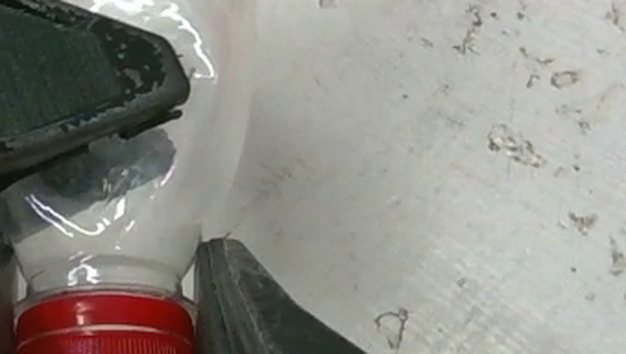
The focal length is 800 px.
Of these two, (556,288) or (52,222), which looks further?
(556,288)

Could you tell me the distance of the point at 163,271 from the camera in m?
0.127

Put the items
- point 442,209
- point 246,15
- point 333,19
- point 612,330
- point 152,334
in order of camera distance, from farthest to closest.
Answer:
point 333,19 → point 442,209 → point 612,330 → point 246,15 → point 152,334

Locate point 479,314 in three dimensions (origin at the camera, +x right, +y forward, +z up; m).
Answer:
(0.054, 0.294, -0.047)

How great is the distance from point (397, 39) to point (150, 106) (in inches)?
8.96

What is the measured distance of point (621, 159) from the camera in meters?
0.306

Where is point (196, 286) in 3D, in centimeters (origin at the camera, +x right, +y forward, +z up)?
(-1.9, 13.4, -1.8)

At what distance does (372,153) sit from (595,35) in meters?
0.092

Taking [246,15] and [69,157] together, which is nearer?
[69,157]

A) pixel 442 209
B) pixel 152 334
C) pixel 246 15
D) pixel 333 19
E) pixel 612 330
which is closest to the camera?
pixel 152 334

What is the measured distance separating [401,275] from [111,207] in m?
0.191

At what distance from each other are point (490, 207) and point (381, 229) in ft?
0.126

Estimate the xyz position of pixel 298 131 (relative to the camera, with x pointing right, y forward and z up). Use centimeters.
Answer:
(-0.7, 33.4, 1.9)

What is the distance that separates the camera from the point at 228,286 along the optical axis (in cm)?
11.5

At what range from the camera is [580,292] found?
0.955 ft

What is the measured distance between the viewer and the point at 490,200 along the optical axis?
12.16 inches

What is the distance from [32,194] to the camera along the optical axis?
0.410 feet

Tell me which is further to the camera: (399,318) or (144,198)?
(399,318)

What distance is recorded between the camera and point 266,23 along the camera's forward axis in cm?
35.7

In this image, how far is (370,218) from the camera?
1.031ft

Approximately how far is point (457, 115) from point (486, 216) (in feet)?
0.138

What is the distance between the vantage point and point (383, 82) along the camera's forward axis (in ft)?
1.101

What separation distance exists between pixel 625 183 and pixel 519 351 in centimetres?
6.9
